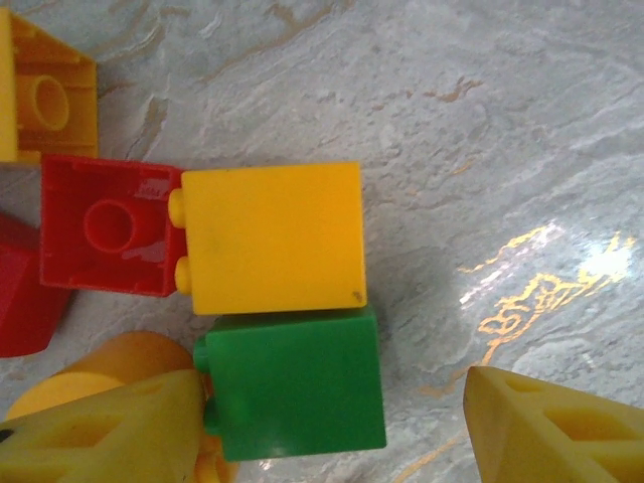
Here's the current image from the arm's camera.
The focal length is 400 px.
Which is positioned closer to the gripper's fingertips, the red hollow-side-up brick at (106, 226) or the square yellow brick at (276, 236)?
square yellow brick
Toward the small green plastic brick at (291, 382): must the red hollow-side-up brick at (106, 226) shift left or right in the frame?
right
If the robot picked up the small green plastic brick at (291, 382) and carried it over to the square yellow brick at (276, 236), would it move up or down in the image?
up
